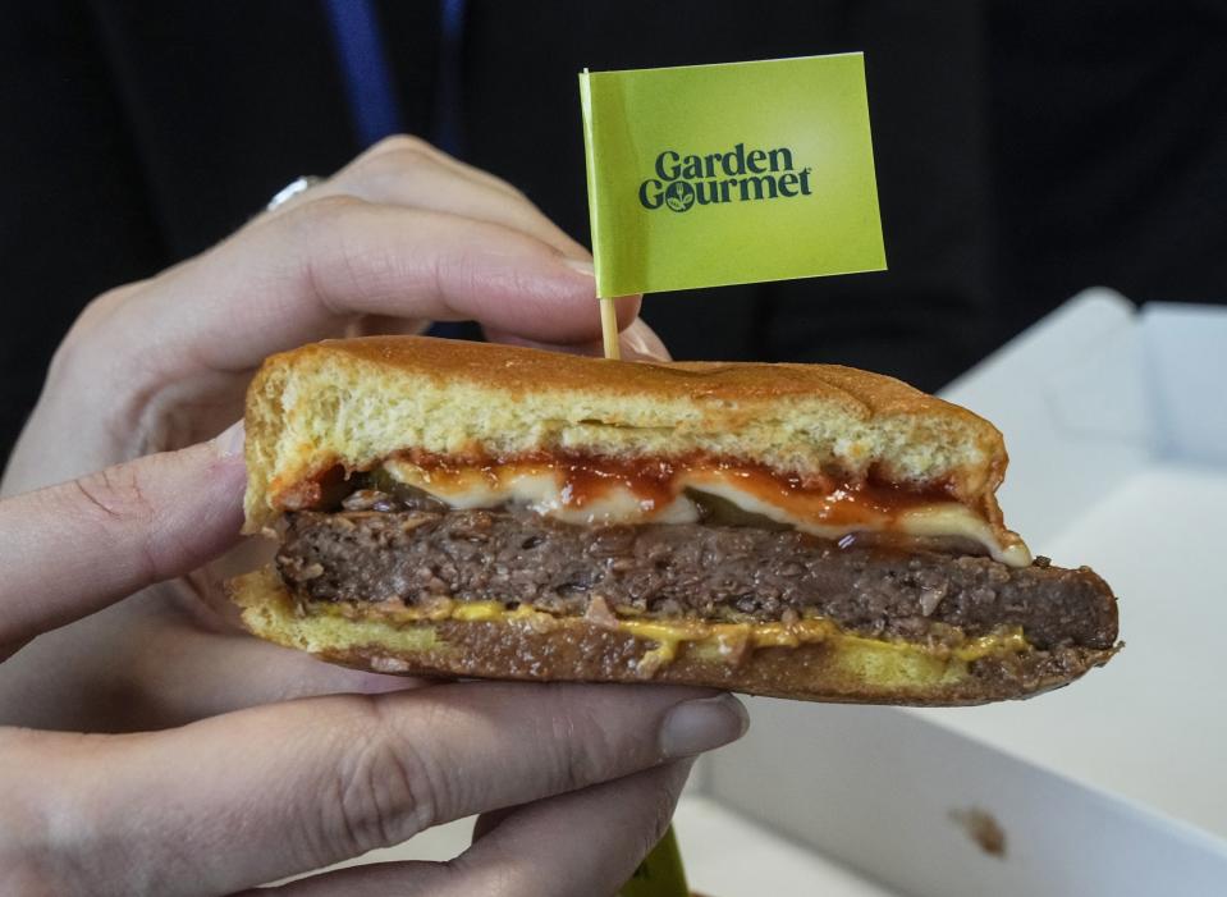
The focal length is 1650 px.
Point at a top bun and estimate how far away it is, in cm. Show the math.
Location: (599, 413)
Edge pixels: (251, 403), (998, 434)
Span in the image = √((998 - 251)² + (434 - 403)²) = 748 px
Actual span ≈ 9.1 cm
Depth = focal length · actual span / span in the image = 1650 · 9.1 / 748 = 20.1 cm
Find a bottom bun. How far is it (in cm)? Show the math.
Location: (650, 657)
Edge pixels: (247, 625), (1098, 663)
Span in the image = √((1098 - 247)² + (663 - 625)²) = 852 px
Actual span ≈ 10.3 cm
Depth = focal length · actual span / span in the image = 1650 · 10.3 / 852 = 19.9 cm
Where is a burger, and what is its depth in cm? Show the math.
Location: (645, 529)
Edge pixels: (248, 471), (1106, 586)
Span in the image = √((1106 - 248)² + (586 - 471)²) = 866 px
Actual span ≈ 10.6 cm
Depth = focal length · actual span / span in the image = 1650 · 10.6 / 866 = 20.2 cm
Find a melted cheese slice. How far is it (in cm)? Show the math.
Location: (681, 509)
Edge pixels: (384, 468), (1024, 545)
Span in the image = √((1024 - 384)² + (545 - 468)²) = 645 px
Actual span ≈ 7.9 cm
Depth = focal length · actual span / span in the image = 1650 · 7.9 / 645 = 20.2 cm
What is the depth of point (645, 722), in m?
0.202
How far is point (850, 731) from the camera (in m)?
0.257
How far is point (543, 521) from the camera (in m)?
0.203
